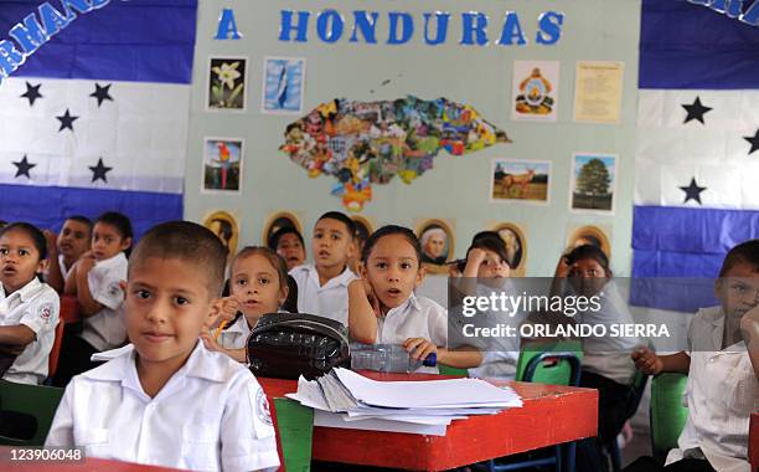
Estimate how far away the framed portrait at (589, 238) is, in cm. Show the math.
Endpoints: (568, 240), (610, 249)
True span: about 22.3 cm
Span in the image = sqrt((610 - 568)^2 + (249 - 240)^2) = 43 px
Focal length: about 990 px
Depth = focal length * true span / span in the image = 990 * 22.3 / 43 = 513.4 cm
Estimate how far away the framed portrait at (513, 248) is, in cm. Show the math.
Endpoints: (503, 222), (524, 275)
True span: about 30.1 cm
Span in the image = sqrt((524 - 503)^2 + (275 - 222)^2) = 57 px
Depth = focal length * true span / span in the image = 990 * 30.1 / 57 = 522.8 cm
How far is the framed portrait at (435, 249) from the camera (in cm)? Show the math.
Endpoints: (431, 218), (445, 273)
True span: about 29.6 cm
Span in the image = sqrt((445 - 431)^2 + (273 - 218)^2) = 57 px
Depth = focal length * true span / span in the image = 990 * 29.6 / 57 = 514.1 cm
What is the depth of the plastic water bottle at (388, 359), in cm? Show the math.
Endpoints: (350, 355), (436, 360)
True span: about 20.0 cm
Span in the image = sqrt((436 - 350)^2 + (360 - 355)^2) = 86 px
Depth = focal length * true span / span in the image = 990 * 20.0 / 86 = 230.2 cm
